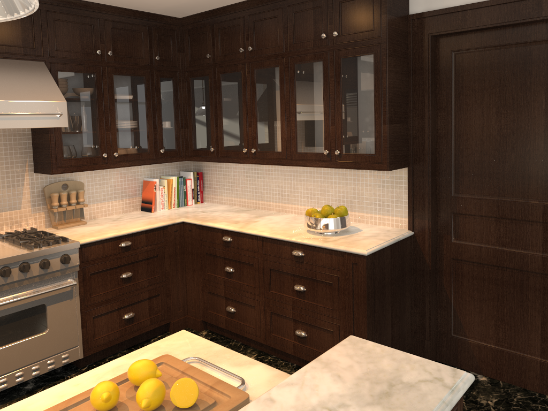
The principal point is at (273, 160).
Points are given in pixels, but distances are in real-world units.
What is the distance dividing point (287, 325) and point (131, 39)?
8.17 ft

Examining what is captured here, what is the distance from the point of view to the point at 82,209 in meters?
3.71

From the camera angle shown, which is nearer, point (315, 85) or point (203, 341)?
point (203, 341)

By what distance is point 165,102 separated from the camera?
4052 mm

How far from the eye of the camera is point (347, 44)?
306 cm

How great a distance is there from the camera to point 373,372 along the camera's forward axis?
107 centimetres

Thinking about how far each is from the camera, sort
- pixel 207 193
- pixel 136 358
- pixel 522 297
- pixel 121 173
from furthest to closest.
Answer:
1. pixel 207 193
2. pixel 121 173
3. pixel 522 297
4. pixel 136 358

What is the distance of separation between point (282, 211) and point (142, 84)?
5.09ft

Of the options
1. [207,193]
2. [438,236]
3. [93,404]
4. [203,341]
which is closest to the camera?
[93,404]

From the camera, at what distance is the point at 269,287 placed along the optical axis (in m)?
3.27

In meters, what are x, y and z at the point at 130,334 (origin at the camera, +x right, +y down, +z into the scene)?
(-1.07, 1.29, 3.51)

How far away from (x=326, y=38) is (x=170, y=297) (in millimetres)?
2327

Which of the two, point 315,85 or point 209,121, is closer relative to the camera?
point 315,85

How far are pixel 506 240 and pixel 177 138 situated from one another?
2686mm

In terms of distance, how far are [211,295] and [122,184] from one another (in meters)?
1.24

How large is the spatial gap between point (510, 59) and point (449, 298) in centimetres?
157

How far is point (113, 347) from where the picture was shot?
3.47 meters

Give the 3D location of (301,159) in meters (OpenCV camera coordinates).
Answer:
(0.20, -0.01, 3.39)

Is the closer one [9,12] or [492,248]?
[9,12]

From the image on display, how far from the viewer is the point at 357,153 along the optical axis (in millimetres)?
3081

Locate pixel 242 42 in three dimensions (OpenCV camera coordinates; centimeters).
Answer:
(-24, -92, 367)

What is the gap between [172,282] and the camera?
3772 mm

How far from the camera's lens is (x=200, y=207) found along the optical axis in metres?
4.28
